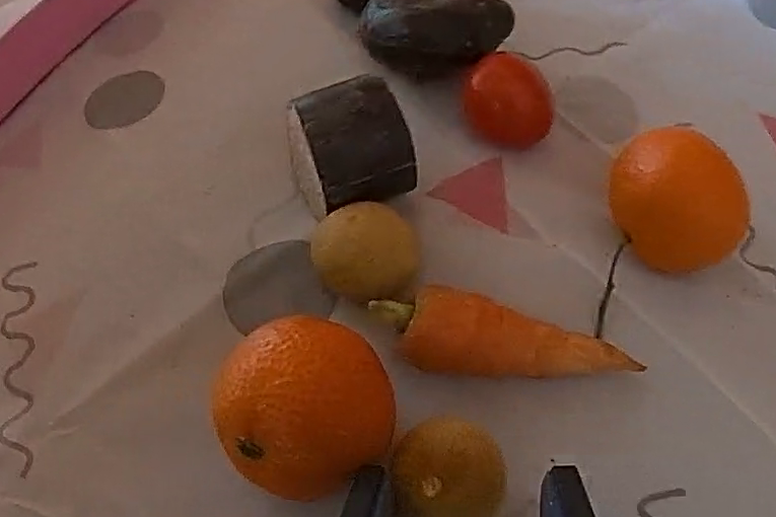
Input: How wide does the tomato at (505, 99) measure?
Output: The tomato at (505, 99): about 2.8 cm.
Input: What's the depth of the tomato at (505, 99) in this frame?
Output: It's roughly 17.6 cm from the lens.
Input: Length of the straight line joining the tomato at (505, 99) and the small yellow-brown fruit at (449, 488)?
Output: Straight line: 11.3 cm.
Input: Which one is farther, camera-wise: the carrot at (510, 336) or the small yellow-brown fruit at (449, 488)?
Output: The carrot is farther.
